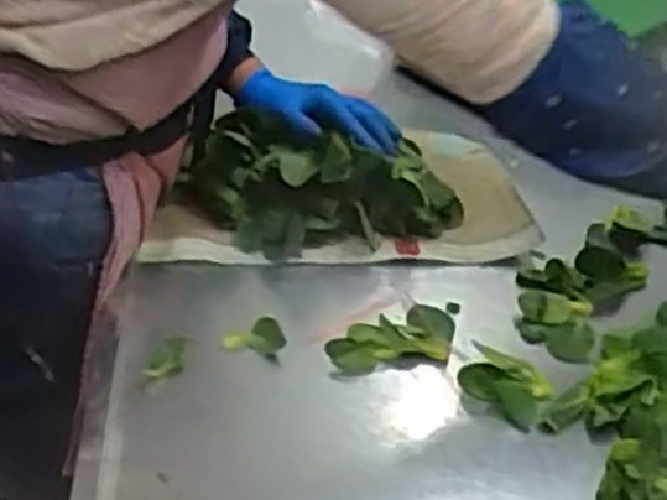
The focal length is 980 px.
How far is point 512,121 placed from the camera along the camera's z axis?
751 millimetres

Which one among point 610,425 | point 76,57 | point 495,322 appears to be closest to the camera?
point 76,57

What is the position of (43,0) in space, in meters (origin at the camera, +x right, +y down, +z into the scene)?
(-0.210, -0.181, 0.687)

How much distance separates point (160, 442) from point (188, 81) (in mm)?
286

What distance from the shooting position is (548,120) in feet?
2.408

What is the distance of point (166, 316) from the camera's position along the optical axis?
0.857 m

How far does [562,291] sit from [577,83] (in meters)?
0.240

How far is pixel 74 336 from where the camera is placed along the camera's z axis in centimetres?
84.1

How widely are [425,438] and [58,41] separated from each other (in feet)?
1.368

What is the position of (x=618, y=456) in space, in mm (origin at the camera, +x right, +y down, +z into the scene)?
(209, 152, 757)

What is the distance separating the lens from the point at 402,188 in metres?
0.936

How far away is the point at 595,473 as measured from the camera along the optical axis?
29.69 inches

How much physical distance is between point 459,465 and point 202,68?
1.208 feet

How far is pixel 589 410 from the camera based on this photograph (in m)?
0.800

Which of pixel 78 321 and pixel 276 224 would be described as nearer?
pixel 78 321

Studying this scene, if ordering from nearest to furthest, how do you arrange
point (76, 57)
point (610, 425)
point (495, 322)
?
point (76, 57) < point (610, 425) < point (495, 322)

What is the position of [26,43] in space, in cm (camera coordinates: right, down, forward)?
(-22.8, -15.3, 70.3)

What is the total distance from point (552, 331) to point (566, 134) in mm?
206

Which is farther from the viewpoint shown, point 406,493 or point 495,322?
point 495,322

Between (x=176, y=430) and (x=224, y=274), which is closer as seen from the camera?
(x=176, y=430)

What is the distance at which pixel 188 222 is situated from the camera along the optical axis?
0.946m

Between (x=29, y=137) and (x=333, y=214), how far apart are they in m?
0.303

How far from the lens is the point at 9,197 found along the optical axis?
78.6 cm
